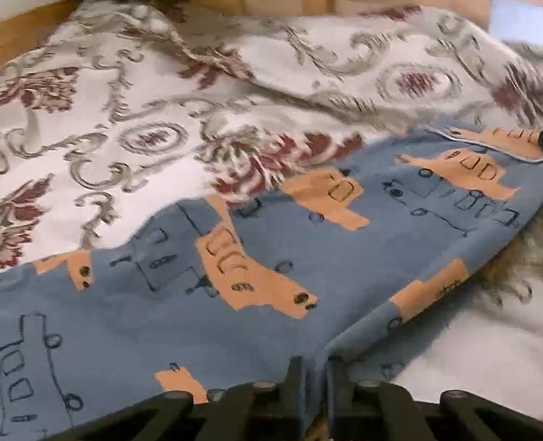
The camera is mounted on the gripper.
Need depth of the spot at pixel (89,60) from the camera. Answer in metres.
Depth: 0.552 metres.

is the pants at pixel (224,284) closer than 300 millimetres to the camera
Yes

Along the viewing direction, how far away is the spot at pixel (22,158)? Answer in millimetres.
The camera is 432 millimetres from the spot at pixel (22,158).

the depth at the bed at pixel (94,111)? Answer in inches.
19.3 inches from the camera.

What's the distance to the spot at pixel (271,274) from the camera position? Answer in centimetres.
That's 21.3 centimetres.

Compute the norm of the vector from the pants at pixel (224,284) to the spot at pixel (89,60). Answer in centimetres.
52.1 centimetres

